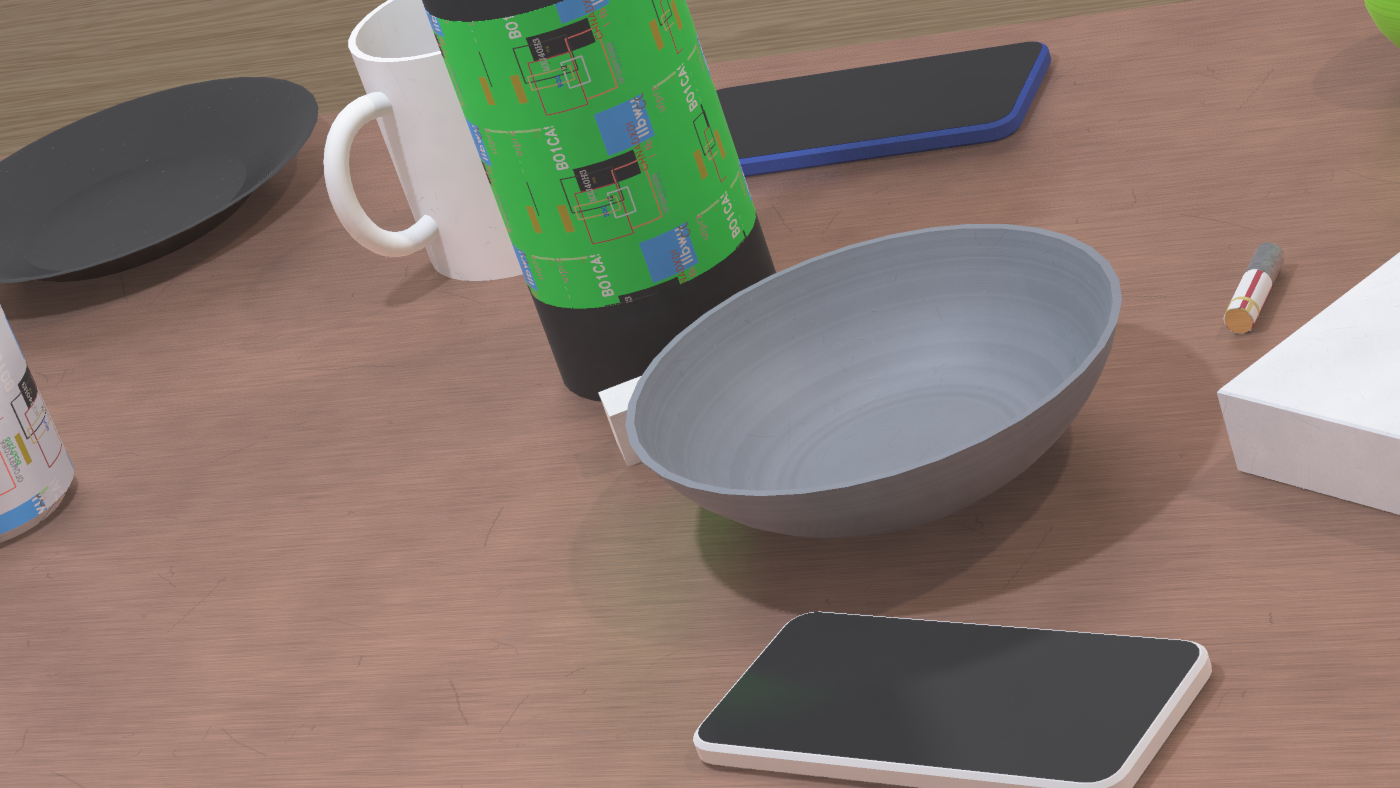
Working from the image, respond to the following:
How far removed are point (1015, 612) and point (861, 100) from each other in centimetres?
39.9

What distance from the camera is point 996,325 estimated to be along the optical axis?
3.926 ft

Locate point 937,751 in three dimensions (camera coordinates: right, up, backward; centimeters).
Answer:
(6.8, -10.2, -100.2)

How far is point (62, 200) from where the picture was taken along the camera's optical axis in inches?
63.38

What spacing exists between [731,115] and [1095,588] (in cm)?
43.3

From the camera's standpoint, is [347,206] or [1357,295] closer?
[1357,295]

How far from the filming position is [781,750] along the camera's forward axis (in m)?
1.027

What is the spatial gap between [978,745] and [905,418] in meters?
0.210

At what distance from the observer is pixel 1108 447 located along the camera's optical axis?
1138 mm

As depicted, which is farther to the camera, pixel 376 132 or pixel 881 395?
pixel 376 132

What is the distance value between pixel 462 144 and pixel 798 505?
335 millimetres

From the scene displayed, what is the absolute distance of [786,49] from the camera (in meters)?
3.841

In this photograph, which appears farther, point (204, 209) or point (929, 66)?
point (204, 209)

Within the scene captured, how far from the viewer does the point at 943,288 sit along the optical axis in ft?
3.971

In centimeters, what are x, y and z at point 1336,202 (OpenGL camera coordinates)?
(22.4, 6.7, -123.7)

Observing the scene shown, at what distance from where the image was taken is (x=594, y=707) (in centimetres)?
109.5

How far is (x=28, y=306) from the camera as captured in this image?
152.3cm
